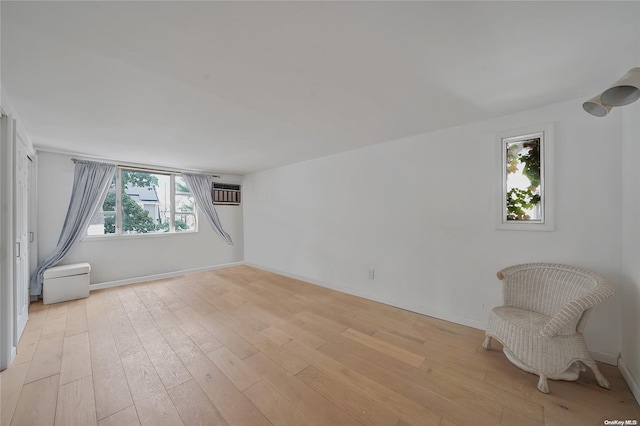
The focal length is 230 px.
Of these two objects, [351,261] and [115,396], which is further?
[351,261]

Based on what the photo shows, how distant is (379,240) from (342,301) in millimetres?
1075

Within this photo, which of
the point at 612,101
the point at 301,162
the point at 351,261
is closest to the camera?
the point at 612,101

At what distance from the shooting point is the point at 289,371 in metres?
1.95

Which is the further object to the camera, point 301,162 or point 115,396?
point 301,162

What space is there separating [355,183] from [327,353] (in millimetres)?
2457

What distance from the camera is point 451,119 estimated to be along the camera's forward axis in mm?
2582

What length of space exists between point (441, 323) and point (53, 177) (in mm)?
6169

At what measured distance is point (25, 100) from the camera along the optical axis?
2.07 meters

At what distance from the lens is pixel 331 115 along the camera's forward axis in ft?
8.02

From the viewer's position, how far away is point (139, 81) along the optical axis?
70.1 inches

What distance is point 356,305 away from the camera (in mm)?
3338

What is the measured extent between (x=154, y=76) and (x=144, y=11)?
2.15 feet

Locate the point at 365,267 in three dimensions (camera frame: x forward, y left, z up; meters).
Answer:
(3.64, -0.71, -0.85)

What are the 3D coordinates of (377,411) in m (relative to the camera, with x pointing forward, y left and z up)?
(1.55, -0.38, -1.32)

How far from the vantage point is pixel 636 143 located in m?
1.68

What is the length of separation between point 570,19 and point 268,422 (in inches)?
114

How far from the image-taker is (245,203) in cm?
608

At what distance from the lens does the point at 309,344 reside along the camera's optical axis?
2.35m

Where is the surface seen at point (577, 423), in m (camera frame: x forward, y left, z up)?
(1.43, -1.59, -1.30)

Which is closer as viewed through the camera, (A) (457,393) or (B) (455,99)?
(A) (457,393)

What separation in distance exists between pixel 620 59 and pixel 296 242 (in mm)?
4374

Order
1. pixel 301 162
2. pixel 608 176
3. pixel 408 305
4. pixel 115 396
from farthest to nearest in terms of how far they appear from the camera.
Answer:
pixel 301 162 > pixel 408 305 > pixel 608 176 > pixel 115 396
